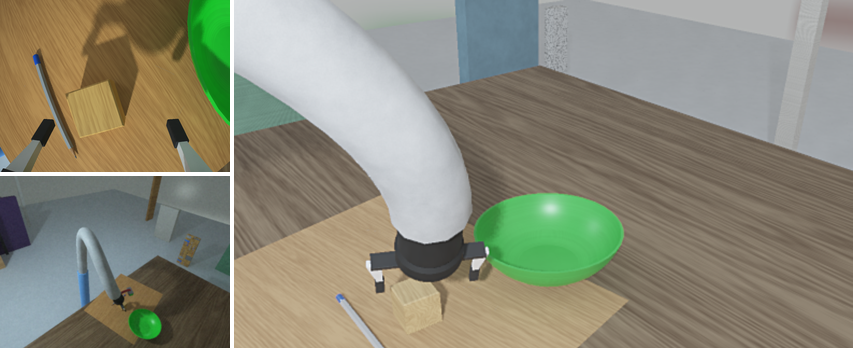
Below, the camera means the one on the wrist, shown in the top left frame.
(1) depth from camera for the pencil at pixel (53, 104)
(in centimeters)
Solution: 17.1 cm.
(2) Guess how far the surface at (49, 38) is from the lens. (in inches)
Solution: 7.1 in.
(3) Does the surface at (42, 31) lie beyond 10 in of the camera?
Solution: No.
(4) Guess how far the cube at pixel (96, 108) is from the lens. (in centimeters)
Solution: 12.9 cm.
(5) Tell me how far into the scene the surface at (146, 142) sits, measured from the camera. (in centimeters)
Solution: 16.6 cm.
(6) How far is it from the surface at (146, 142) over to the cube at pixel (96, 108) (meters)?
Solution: 0.080 m.
